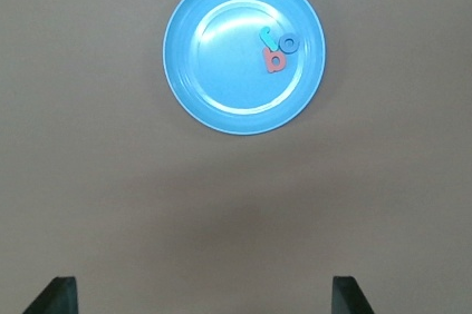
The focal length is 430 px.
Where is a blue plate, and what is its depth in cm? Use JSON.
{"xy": [243, 45], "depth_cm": 54.1}
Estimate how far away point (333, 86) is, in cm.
55.4
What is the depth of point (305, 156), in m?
0.567
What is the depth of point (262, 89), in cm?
54.7
